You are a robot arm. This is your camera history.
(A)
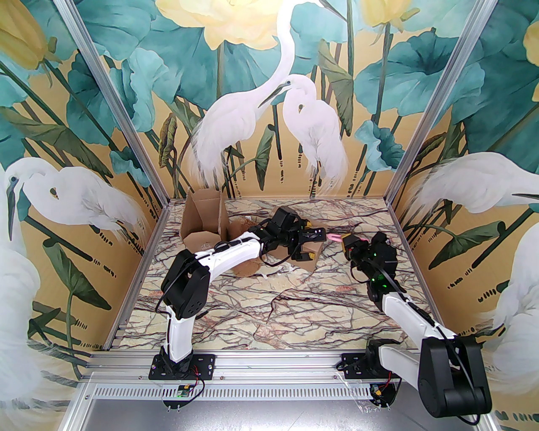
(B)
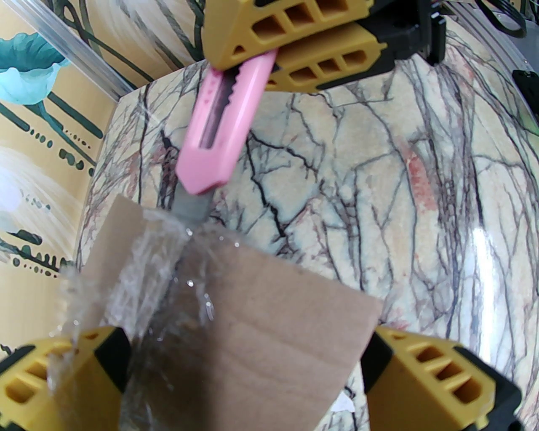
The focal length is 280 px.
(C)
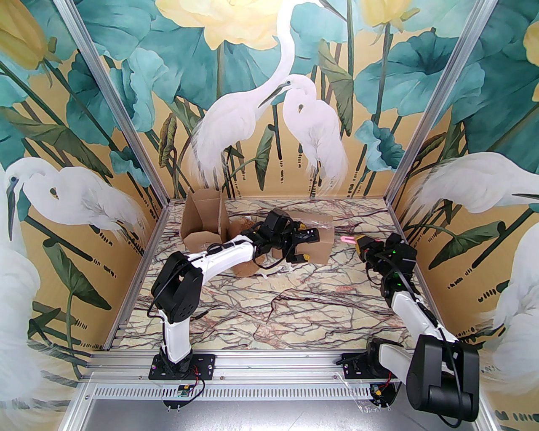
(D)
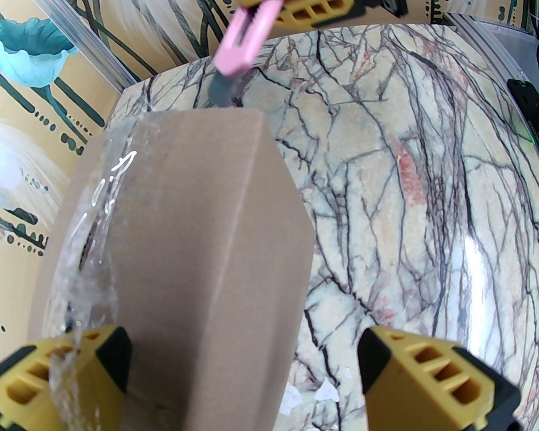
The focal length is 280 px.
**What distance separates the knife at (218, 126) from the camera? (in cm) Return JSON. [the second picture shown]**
{"result_cm": 9.8}

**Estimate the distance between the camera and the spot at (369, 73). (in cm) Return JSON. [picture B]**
{"result_cm": 10.1}

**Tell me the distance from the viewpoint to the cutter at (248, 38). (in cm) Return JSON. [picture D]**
{"result_cm": 12.8}

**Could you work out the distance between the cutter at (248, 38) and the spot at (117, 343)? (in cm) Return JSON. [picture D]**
{"result_cm": 15.1}

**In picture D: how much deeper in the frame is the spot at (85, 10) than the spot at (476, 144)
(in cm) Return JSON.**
{"result_cm": 16.7}

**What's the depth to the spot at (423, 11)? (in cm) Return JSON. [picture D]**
{"result_cm": 34.0}

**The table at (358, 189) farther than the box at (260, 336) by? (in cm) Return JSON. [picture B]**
{"result_cm": 16.7}

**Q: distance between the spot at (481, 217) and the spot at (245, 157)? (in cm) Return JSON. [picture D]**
{"result_cm": 24.9}

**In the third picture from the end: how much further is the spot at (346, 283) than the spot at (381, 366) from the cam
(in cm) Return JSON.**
{"result_cm": 15.6}

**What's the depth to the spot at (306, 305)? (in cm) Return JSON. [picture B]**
{"result_cm": 8.8}

